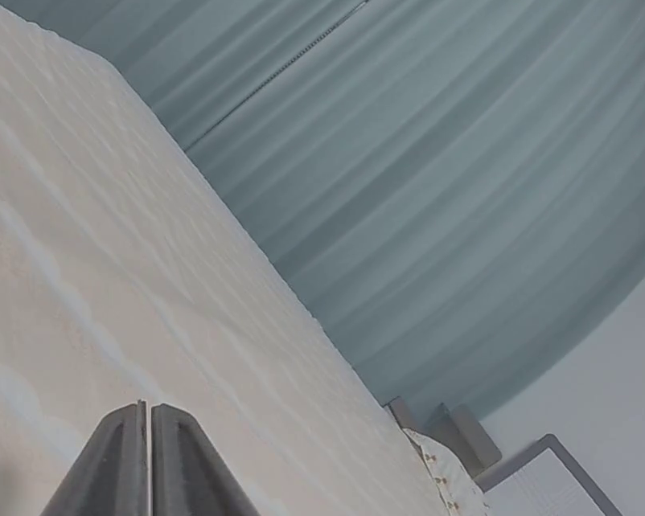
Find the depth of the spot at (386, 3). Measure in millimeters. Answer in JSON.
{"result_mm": 1290}
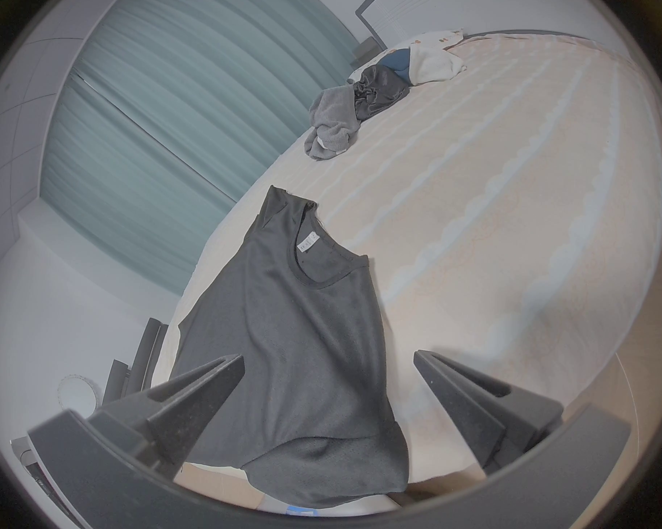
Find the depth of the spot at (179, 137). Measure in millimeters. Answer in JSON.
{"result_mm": 1041}
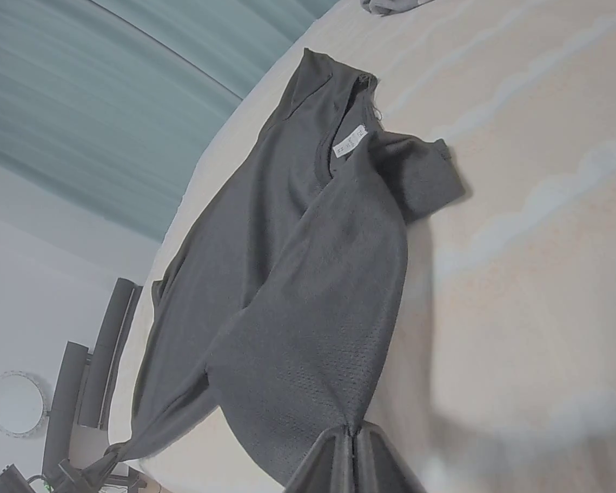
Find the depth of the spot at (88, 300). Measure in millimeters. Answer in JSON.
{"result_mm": 1986}
